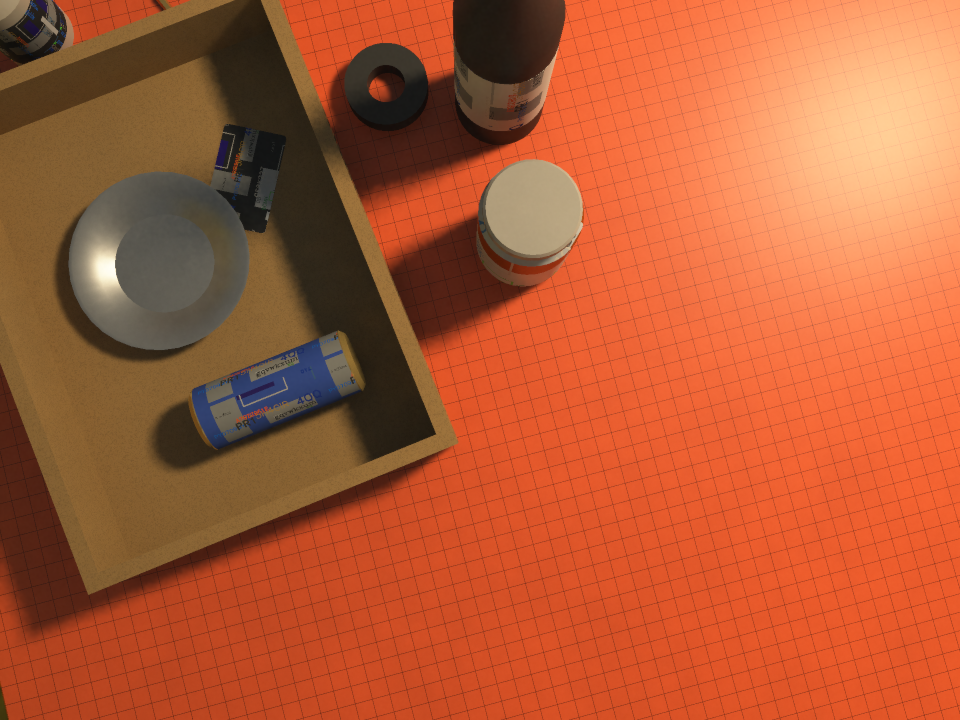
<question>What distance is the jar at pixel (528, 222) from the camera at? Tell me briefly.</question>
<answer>Roughly 69.8 cm from the viewpoint.</answer>
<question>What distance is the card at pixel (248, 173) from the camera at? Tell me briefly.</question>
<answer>Roughly 82.5 cm from the viewpoint.</answer>
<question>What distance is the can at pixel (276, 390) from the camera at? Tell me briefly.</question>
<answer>Roughly 76.2 cm from the viewpoint.</answer>
